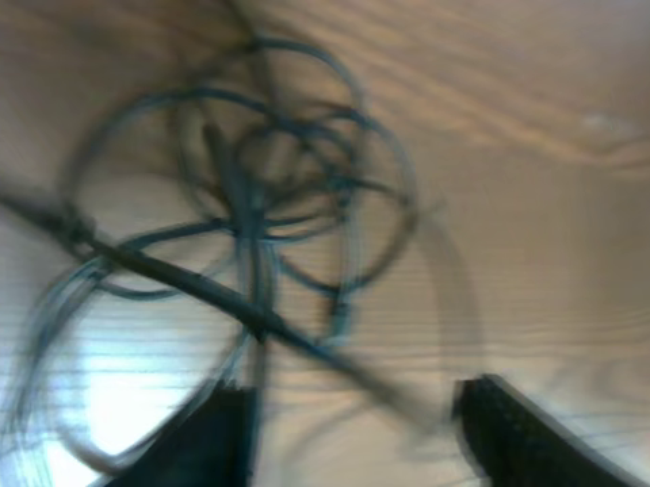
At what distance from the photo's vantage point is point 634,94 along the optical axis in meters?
0.40

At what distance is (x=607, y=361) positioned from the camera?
0.41 m

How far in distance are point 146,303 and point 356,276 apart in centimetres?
12.0

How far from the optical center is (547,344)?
0.36 meters

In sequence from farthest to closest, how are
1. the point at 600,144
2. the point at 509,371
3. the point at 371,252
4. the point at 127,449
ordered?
the point at 600,144 → the point at 509,371 → the point at 371,252 → the point at 127,449

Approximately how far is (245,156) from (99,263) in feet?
0.29

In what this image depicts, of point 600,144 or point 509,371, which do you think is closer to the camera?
point 509,371

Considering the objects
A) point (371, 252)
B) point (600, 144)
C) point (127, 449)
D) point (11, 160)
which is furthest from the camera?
point (600, 144)

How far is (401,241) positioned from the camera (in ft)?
0.95

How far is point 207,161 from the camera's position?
231 millimetres

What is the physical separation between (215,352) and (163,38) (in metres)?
0.16

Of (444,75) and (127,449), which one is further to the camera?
(444,75)

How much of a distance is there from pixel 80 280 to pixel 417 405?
22.3 cm

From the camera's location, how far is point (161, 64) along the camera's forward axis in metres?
0.22

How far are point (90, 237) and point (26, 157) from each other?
0.137 ft

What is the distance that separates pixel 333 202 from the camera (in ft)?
0.87

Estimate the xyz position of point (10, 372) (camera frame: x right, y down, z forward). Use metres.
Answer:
(-0.137, 0.056, 0.199)

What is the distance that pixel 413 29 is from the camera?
28.2 centimetres

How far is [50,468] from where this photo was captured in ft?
0.68

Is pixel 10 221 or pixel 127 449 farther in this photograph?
pixel 127 449

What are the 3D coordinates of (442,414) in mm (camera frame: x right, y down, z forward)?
(86, 125, 314)

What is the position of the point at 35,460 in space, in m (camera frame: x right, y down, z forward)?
(-0.130, 0.098, 0.205)

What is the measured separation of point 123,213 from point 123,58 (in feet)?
0.24
